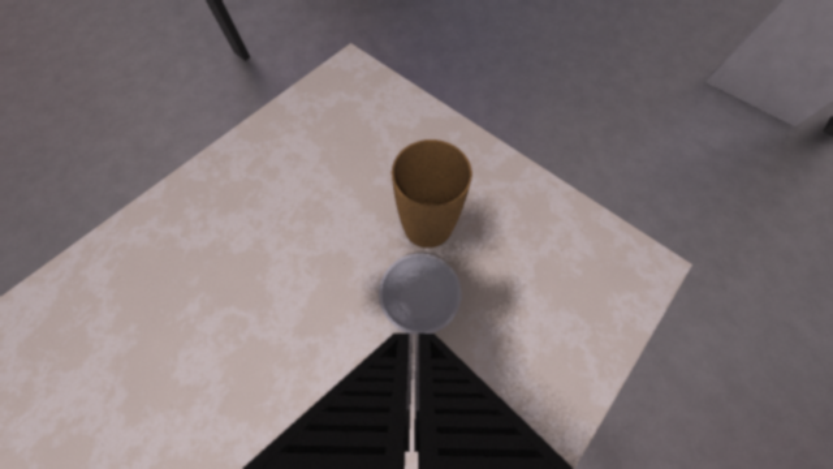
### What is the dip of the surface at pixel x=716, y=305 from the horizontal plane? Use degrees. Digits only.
0

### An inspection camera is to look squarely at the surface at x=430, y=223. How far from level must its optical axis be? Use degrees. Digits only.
2

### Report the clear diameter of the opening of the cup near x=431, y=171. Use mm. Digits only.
67

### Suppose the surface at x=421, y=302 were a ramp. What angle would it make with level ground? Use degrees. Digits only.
0

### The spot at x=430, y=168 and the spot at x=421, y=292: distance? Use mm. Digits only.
131

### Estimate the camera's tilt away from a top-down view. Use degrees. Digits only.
24

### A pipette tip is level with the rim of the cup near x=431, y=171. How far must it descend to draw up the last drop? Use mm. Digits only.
105

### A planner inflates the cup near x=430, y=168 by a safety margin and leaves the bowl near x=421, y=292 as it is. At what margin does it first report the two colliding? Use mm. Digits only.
15

